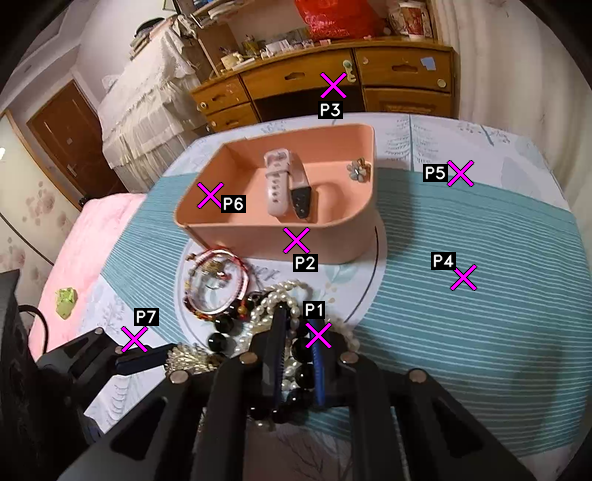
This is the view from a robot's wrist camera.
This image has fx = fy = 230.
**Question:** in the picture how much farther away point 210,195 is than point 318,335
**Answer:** About 13.7 cm.

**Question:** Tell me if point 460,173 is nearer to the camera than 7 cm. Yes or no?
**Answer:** no

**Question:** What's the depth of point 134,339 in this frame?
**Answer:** It's about 18.8 cm away.

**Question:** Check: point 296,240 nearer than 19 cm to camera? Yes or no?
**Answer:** yes

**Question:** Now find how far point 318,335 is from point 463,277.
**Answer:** Estimated: 11.3 cm.

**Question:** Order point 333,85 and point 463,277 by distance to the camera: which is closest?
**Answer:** I'd say point 463,277.

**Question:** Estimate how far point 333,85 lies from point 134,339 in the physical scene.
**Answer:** It's about 91.8 cm.

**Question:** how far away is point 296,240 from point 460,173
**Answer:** Roughly 18.0 cm in a straight line.

